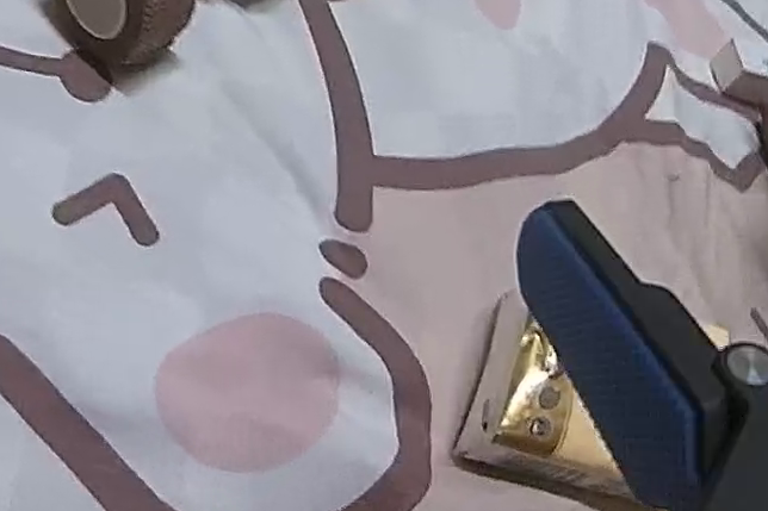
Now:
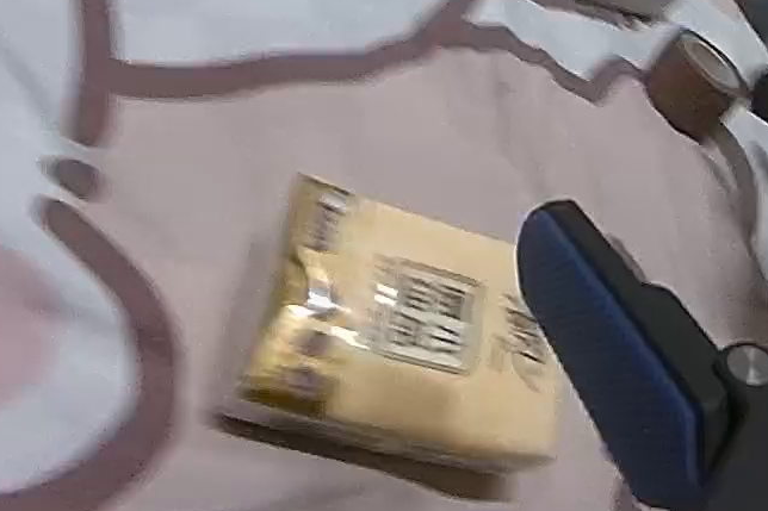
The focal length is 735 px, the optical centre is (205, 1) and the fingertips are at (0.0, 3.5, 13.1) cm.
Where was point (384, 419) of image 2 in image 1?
[587, 458]
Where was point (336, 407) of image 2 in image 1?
[560, 449]
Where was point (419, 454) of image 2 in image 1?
[608, 488]
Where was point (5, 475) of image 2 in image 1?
out of view
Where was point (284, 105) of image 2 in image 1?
[503, 194]
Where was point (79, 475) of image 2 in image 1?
out of view
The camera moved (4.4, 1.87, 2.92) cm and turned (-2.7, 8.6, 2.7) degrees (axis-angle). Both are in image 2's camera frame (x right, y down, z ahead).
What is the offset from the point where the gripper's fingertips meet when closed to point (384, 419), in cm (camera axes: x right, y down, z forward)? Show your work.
Match in image 1: (587, 458)
Lens distortion: too large to triangulate
Estimated depth ≈ 12.7 cm
Right of the camera ≈ 3.6 cm
Down from the camera ≈ 8.4 cm
Offset = (right, down, depth) - fingertips = (3.6, 8.4, 12.7) - (0.0, 3.5, 13.1) = (3.6, 4.9, -0.4) cm
If I closed now, would that point be between the fingertips? no
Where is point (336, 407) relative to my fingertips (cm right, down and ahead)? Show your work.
Match in image 1: (560, 449)
Lens distortion: too large to triangulate
Estimated depth ≈ 12.7 cm
Right of the camera ≈ 2.6 cm
Down from the camera ≈ 8.0 cm
Offset = (right, down, depth) - fingertips = (2.6, 8.0, 12.7) - (0.0, 3.5, 13.1) = (2.6, 4.5, -0.4) cm
If I closed now, would that point be between the fingertips? no
